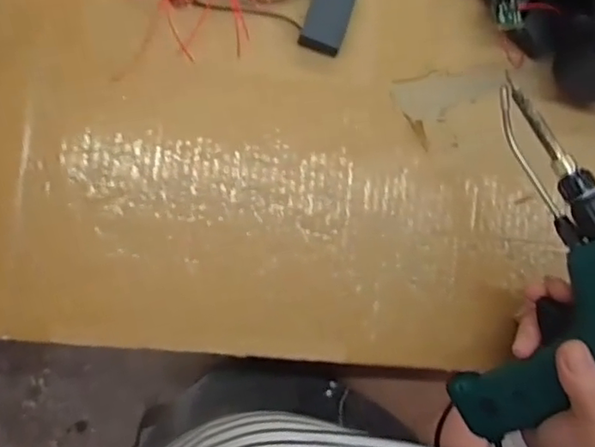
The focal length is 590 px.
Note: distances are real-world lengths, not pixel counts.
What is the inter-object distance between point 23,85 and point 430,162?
26.5 cm

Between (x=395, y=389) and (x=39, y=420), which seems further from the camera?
(x=39, y=420)

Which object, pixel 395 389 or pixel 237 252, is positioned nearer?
pixel 237 252

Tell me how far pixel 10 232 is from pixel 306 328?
0.194 m

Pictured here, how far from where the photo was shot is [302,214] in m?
0.388

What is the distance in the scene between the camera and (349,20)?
39.2 cm

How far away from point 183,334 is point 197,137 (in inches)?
5.00

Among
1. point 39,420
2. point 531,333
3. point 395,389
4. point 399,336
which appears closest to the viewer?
point 531,333

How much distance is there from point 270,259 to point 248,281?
0.066ft

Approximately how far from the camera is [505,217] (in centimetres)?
40.0

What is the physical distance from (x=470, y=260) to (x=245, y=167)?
16.5 centimetres

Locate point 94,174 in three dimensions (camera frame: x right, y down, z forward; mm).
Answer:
(-128, -31, 378)

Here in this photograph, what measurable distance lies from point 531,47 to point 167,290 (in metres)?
0.296

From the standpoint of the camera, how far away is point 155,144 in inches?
15.07

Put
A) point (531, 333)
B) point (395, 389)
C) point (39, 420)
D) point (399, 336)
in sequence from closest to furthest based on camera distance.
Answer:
1. point (531, 333)
2. point (399, 336)
3. point (395, 389)
4. point (39, 420)

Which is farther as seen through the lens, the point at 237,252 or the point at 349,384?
the point at 349,384

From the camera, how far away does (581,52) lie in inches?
14.62

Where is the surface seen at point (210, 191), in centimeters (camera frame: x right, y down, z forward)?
(-5.6, -2.1, 38.4)

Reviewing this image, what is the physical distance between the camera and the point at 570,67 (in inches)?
15.02

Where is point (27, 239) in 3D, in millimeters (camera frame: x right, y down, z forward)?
(-167, 10, 372)

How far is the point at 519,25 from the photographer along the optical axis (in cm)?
37.5

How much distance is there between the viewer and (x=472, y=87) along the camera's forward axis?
0.404 meters

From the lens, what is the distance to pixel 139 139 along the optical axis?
1.252 feet
